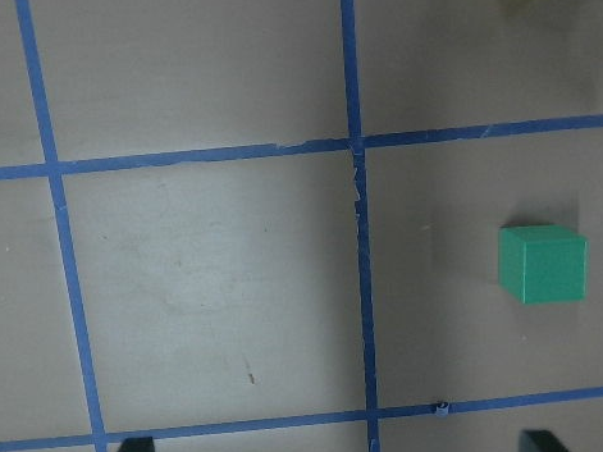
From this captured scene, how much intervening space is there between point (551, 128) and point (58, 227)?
0.403 metres

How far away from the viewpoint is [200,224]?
480 mm

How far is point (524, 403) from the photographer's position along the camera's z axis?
532 millimetres

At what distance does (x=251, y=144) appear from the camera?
468mm

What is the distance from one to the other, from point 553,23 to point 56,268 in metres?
0.438

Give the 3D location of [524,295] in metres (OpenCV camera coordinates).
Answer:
(0.170, 0.053, 0.455)

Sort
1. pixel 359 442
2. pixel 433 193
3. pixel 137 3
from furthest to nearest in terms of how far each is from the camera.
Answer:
1. pixel 359 442
2. pixel 433 193
3. pixel 137 3

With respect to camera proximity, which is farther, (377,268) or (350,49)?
(377,268)

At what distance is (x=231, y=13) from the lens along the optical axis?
445 millimetres

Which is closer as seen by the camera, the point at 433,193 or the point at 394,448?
the point at 433,193

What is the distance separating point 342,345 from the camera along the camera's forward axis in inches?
20.09

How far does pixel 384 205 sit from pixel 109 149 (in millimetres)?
224

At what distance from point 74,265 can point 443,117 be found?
0.321 meters

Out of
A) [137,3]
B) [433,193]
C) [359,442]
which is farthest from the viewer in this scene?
[359,442]

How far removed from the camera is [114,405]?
20.19 inches

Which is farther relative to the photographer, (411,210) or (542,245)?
(411,210)

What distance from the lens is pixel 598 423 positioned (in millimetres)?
540

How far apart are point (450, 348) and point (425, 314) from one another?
0.040m

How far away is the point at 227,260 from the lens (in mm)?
488

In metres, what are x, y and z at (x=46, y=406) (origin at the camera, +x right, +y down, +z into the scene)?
(-0.222, 0.157, 0.510)

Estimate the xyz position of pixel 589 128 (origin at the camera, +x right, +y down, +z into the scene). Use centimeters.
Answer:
(23.0, -7.8, 47.9)

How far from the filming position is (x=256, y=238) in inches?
19.11

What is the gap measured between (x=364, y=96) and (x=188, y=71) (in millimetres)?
137
